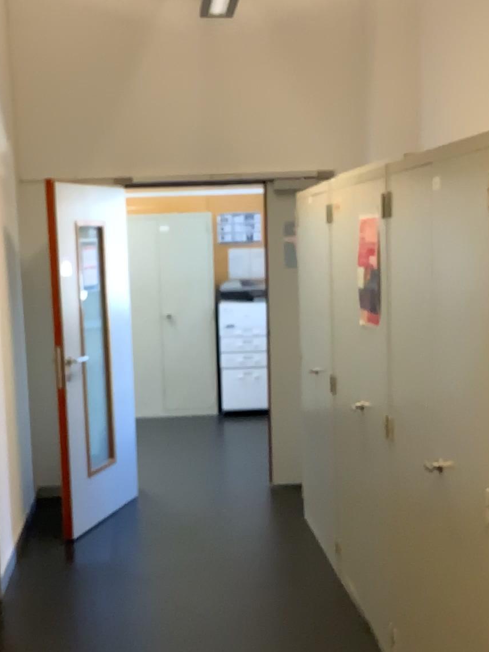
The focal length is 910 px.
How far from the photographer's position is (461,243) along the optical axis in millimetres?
2465

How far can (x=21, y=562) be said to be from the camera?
4.74 meters

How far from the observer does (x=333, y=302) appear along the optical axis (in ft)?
13.9

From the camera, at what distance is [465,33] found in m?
4.72

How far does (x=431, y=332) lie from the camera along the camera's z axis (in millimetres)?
2787

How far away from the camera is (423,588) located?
2979 mm

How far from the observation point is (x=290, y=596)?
4220 mm

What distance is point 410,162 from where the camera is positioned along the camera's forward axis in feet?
9.61

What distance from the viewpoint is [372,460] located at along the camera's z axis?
144 inches
